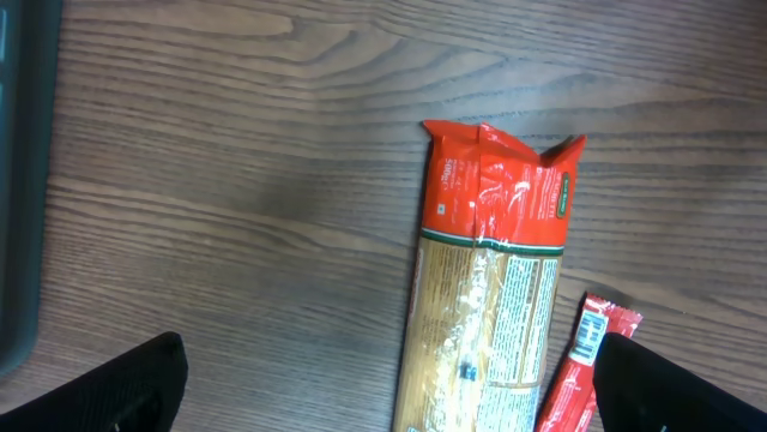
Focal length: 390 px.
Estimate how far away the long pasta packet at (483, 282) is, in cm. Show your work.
Real size ~ 8.2 cm
Endpoints: (413, 275), (556, 290)
Size in the image = sqrt((556 - 413)**2 + (290 - 275)**2) = 144 px
Depth = focal length * real size / size in the image = 390 * 8.2 / 144 = 22.2 cm
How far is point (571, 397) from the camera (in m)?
0.248
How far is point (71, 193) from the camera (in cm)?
25.1
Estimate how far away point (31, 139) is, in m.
0.239
